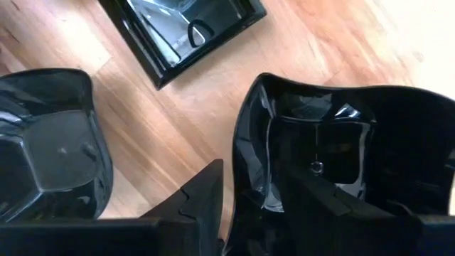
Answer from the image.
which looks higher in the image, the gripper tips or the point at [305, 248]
the gripper tips
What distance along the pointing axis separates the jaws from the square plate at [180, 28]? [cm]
3.4cm
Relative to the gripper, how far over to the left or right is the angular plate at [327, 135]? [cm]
right: 3.4cm
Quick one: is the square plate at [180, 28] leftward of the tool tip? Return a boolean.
true
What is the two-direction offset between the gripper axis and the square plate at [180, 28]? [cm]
left: 3.7cm and up: 6.2cm
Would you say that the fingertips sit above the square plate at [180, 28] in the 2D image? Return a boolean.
false
